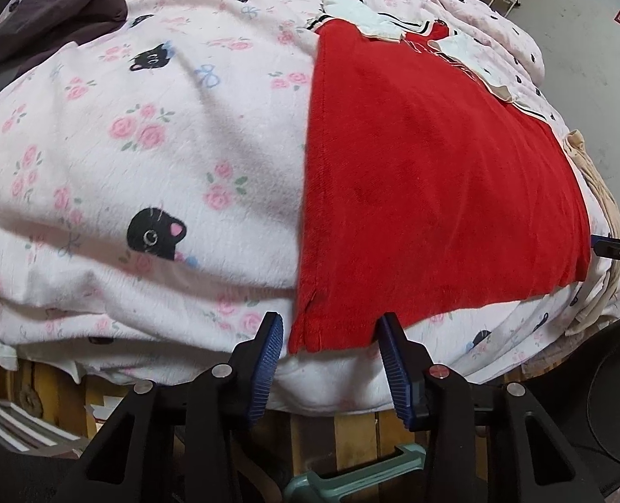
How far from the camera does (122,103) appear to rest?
90 millimetres

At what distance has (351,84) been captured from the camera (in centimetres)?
10.9

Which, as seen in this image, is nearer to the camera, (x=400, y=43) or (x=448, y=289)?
(x=448, y=289)

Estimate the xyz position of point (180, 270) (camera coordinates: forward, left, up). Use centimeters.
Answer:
(12.2, 6.4, -0.9)

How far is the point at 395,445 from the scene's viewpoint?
46.4 cm

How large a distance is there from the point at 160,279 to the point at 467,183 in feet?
0.544

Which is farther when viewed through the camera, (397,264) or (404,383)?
(397,264)

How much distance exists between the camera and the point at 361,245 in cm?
11.0

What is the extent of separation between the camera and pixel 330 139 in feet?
0.339

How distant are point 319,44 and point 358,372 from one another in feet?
0.597

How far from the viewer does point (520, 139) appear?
16.0 cm

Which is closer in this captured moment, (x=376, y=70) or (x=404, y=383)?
(x=404, y=383)

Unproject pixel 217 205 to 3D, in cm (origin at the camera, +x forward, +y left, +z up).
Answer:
(10.5, 3.8, 1.9)

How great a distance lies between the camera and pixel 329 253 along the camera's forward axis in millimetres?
106

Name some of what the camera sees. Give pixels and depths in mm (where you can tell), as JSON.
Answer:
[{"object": "dark garment", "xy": [48, 20]}, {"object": "red shirt", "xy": [431, 183], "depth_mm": 116}]

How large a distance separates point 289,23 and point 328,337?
0.187 m

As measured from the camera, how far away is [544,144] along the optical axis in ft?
0.671

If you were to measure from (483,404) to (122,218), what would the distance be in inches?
5.59
